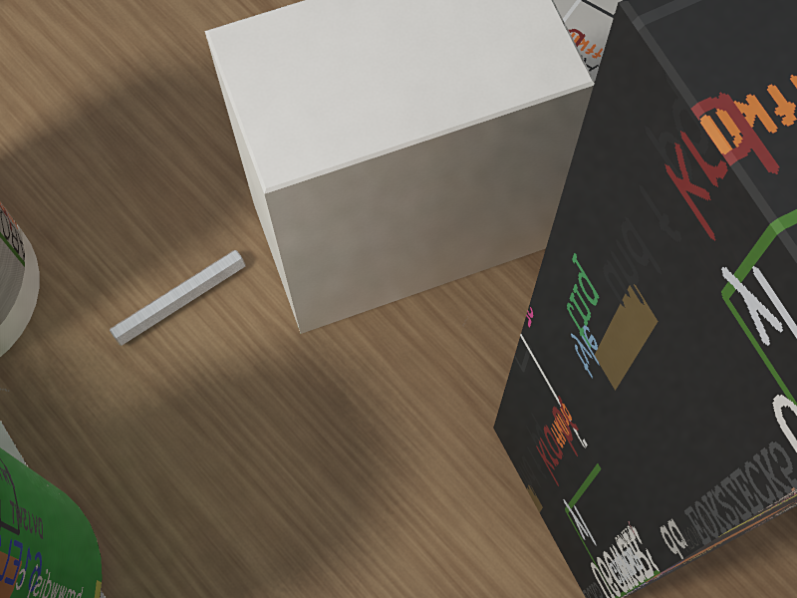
Give the depth of the spot at pixel 405,22 relative to the camera. Answer in a sentence. -> Relative to the camera, the spot at pixel 405,22 sits at a depth of 27.7 centimeters.
distance camera the box at pixel 400,140
Answer in a sentence. -> The depth of the box at pixel 400,140 is 26.5 centimeters.
Where along the depth axis is the spot at pixel 373,313, counting from the camera? Answer in a sentence. -> From where the picture was taken, the spot at pixel 373,313 is about 35.5 centimeters away.
